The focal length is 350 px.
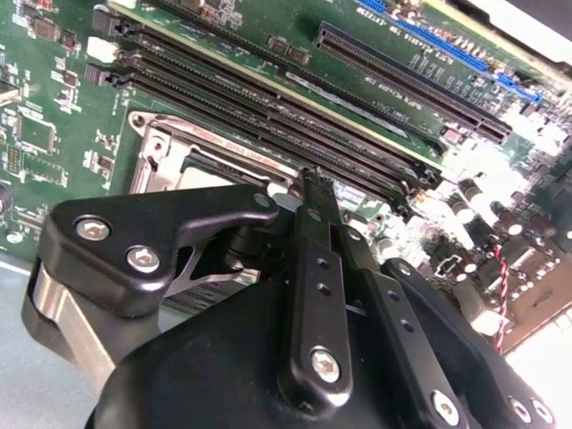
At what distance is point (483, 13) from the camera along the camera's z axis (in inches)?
2.90

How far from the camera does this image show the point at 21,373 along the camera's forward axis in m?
0.172

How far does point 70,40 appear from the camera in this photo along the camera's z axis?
0.145 meters

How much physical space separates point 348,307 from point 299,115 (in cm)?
9.3

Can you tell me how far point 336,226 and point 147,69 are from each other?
0.337 feet

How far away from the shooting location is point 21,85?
15.8 cm

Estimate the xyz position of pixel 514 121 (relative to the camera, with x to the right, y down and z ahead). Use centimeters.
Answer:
(10.0, -4.0, 15.3)

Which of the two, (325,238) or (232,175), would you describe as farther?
(232,175)

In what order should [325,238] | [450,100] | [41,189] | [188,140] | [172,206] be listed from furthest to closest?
1. [41,189]
2. [188,140]
3. [450,100]
4. [325,238]
5. [172,206]

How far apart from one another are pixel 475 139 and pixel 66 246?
16.1cm

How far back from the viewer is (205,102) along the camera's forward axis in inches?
6.08

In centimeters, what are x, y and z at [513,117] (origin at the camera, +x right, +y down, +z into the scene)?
(9.9, -4.1, 15.2)

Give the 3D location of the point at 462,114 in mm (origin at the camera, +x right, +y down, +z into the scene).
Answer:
(73, -40, 145)

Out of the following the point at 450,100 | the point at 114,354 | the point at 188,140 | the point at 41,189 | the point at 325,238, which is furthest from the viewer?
the point at 41,189

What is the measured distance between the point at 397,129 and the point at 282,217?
0.205ft

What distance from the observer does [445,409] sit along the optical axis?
0.210 feet

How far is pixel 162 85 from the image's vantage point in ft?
0.488

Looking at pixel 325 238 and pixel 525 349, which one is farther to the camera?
pixel 525 349

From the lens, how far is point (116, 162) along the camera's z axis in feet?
0.575

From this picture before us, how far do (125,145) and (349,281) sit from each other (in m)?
0.128

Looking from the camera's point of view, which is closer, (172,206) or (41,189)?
(172,206)

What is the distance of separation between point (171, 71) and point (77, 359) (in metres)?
0.117

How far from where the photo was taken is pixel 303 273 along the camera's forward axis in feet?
0.279
